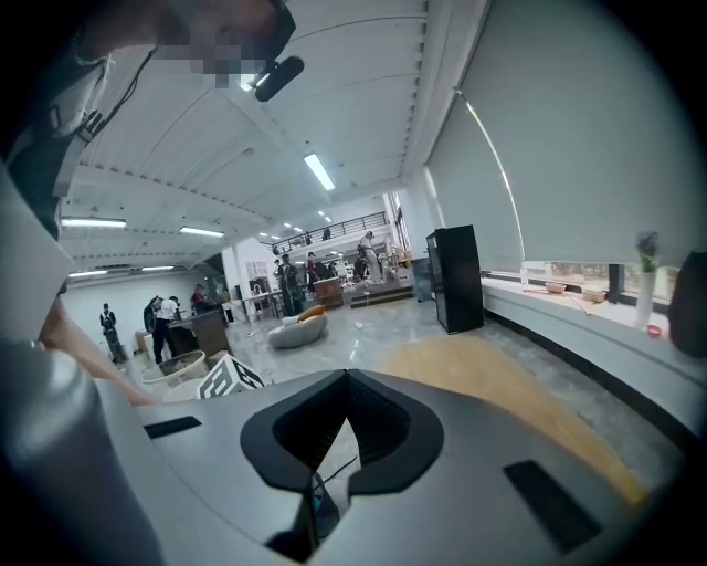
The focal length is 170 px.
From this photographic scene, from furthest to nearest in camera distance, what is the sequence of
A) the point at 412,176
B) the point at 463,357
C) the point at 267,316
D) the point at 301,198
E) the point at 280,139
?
the point at 267,316
the point at 301,198
the point at 412,176
the point at 280,139
the point at 463,357

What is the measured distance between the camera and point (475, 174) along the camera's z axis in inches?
54.56

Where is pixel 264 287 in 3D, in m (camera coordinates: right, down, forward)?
(-2.529, 0.038, 4.646)

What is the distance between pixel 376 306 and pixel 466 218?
223.3 centimetres

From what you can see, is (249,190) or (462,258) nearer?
(462,258)

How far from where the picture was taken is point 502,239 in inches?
51.88

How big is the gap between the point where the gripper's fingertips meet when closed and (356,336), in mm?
2021

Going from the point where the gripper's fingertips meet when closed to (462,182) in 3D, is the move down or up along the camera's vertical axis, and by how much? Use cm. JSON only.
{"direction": "up", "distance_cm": 138.3}

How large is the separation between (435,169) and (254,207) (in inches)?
144.24

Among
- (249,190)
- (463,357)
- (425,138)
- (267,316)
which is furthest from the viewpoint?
(267,316)

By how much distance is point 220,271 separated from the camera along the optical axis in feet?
14.799

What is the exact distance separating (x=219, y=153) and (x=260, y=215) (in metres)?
2.220

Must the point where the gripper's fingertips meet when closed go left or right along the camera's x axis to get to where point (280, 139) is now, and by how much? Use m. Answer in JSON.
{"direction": "left", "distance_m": 0.869}

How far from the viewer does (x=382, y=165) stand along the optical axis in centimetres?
284.6

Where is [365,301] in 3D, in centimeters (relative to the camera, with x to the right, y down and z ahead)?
(33.7, 32.4, 367.1)

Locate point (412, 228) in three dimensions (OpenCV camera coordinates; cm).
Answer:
(160.6, -149.5, 399.9)

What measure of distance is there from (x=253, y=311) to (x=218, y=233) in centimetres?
230.9

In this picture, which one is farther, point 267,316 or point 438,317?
point 267,316

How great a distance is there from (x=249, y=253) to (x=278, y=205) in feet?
6.628

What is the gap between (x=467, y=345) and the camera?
56.6cm

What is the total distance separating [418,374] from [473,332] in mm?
1326

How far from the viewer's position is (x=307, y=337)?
2048mm

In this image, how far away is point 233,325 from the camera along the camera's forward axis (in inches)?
171.08

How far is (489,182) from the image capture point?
1.227 metres

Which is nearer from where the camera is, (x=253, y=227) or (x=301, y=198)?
(x=301, y=198)

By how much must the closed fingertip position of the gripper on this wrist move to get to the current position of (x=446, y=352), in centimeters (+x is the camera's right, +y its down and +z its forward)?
(38.4, 20.1, 46.6)

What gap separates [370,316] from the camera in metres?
2.777
